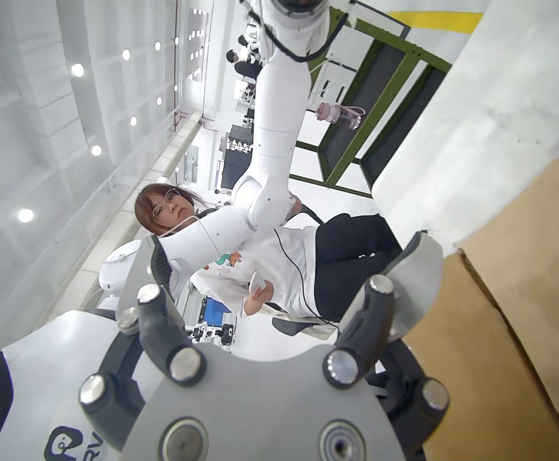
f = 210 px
hey which is further back, the point at x=155, y=129 or the point at x=115, y=187
the point at x=155, y=129
What's the distance to the point at x=246, y=266 from the camera position (centimeters)?
approximately 85.4 centimeters
What's the z-distance of the point at x=115, y=179 from the camera (centimeters)?
approximately 494.1 centimeters
Tell me how much more distant the point at x=427, y=160 is than the point at x=291, y=82. In centimeters, please.
approximately 7.9 centimeters
Depth estimate for the point at x=388, y=77, please. In centimeters, please.
approximately 74.2 centimeters
